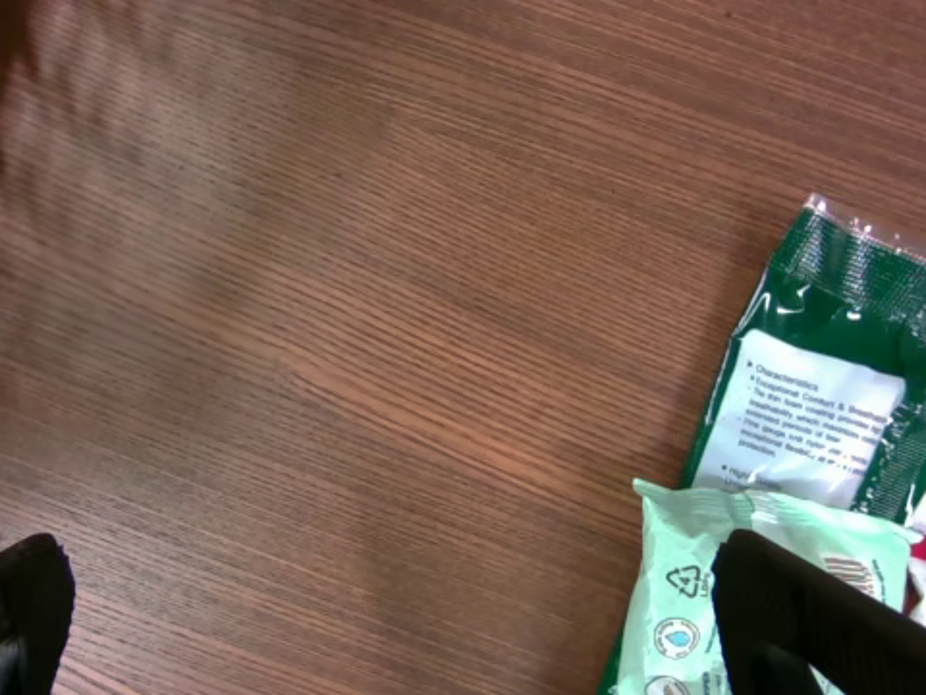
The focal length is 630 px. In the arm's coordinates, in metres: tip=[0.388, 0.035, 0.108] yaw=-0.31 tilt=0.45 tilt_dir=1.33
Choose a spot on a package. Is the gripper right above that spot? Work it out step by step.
Package: pixel (851, 543)
Where the gripper would land: (405, 445)
Gap right in the image ≈ 0.137 m
Gap up in the image ≈ -0.024 m
Image right, in the arm's axes = (cos(yaw), sin(yaw)) = (cos(-0.31), sin(-0.31)) = (0.952, -0.305)
Image up, in the arm's axes = (-sin(yaw), cos(yaw)) = (0.305, 0.952)
Move = gap right · image right + gap up · image up = 0.137 · (0.952, -0.305) + (-0.024) · (0.305, 0.952) = (0.123, -0.065) m
New position = tip + move = (0.388, 0.035) + (0.123, -0.065) = (0.511, -0.030) m
Length of the move = √(0.123² + (-0.065)²) = 0.139 m
Lined up (within 0.02 m)? 0.139 ≥ 0.02, so no
